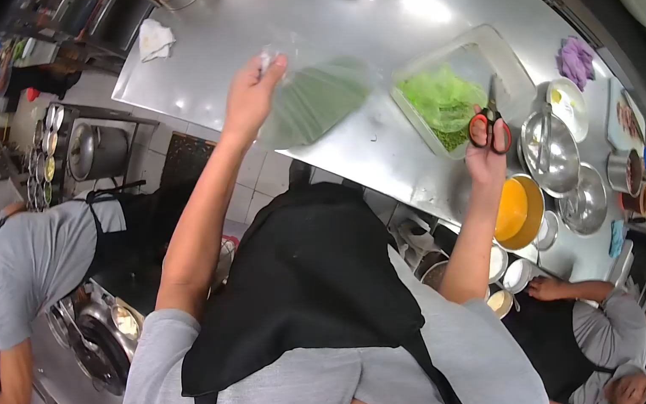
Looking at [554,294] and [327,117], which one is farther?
[554,294]

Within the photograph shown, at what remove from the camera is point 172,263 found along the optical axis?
326 millimetres

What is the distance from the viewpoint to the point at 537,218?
1.776 feet

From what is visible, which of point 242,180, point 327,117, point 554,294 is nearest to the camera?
point 327,117

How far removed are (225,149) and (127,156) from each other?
1531 mm

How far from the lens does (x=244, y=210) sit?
5.167 ft

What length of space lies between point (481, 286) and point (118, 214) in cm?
104.9

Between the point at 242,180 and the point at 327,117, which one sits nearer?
the point at 327,117

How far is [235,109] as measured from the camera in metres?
0.305

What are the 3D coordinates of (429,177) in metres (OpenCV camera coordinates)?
(0.275, -0.067, 0.638)

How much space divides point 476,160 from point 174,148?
5.660 ft

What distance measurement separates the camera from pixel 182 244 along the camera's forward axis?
1.077 feet

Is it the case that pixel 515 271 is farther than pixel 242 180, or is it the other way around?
pixel 242 180

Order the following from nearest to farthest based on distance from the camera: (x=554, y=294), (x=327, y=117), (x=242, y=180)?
(x=327, y=117)
(x=554, y=294)
(x=242, y=180)

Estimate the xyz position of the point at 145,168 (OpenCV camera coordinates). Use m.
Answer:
(-1.323, -0.271, 1.603)

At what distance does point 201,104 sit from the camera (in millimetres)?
638

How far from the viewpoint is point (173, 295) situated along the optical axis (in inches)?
12.84

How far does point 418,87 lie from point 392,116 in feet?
0.366

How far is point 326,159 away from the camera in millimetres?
642

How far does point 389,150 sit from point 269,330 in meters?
0.553

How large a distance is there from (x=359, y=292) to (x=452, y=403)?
0.137 m

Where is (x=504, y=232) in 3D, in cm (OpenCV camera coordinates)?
(52.6, 8.2, 62.5)

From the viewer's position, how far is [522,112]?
1.883 feet
